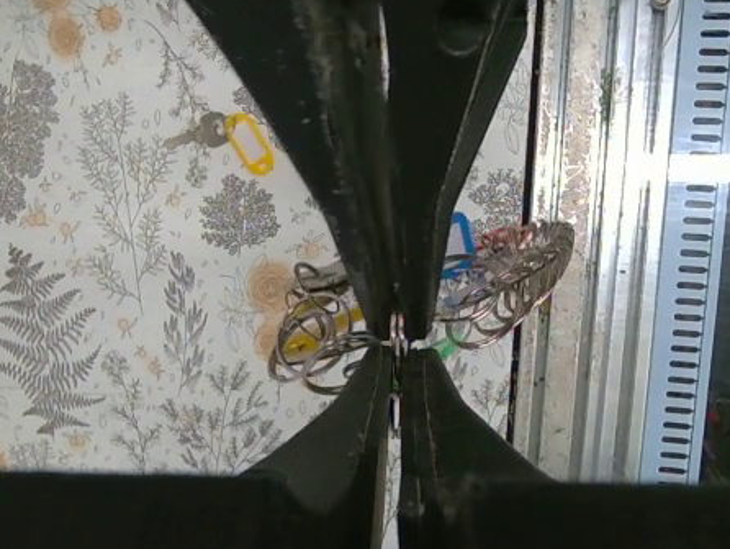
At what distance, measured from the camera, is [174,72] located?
1.591 ft

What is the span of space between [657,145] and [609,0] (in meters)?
0.102

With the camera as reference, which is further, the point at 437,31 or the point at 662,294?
the point at 662,294

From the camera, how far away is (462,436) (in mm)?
88

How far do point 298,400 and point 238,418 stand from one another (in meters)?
0.052

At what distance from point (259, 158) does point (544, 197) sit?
8.20 inches

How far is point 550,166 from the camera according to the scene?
1.415 feet

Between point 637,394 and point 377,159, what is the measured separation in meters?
0.380

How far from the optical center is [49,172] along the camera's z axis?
1.691 feet

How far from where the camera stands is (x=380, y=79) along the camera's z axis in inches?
4.09

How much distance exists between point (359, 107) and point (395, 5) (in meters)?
0.022

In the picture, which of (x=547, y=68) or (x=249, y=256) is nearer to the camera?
(x=547, y=68)

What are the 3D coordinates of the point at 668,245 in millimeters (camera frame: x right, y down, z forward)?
(206, -20, 417)

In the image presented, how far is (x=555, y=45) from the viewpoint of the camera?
424 mm

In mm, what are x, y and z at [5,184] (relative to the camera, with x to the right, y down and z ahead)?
(-286, -72, 525)

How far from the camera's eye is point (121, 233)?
50.6 centimetres

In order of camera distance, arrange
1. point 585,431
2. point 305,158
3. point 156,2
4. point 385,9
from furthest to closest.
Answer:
point 156,2
point 585,431
point 305,158
point 385,9

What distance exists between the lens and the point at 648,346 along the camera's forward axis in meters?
0.425

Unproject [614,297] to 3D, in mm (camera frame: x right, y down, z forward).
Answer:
(172, 16, 427)

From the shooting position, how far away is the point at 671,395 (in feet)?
1.392

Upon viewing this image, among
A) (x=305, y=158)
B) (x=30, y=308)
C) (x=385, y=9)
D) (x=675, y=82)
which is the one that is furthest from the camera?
(x=30, y=308)

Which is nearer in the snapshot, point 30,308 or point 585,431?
point 585,431

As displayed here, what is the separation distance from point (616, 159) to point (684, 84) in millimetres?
65
